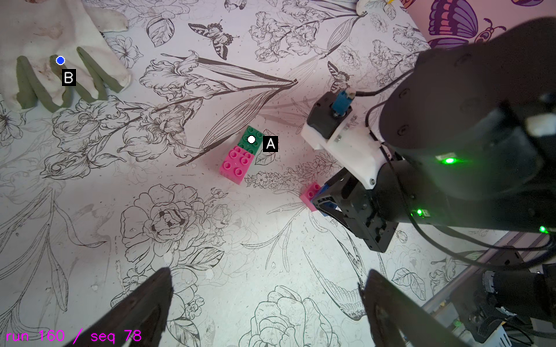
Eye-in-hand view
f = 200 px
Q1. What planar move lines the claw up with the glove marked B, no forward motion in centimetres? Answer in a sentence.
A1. It needs 29.9 cm left and 9.4 cm up.

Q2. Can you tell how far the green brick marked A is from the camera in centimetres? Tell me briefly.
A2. 30.6 cm from the camera.

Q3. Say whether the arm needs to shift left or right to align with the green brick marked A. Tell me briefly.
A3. Left, no doubt.

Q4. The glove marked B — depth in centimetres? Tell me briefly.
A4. About 27.9 cm from the camera.

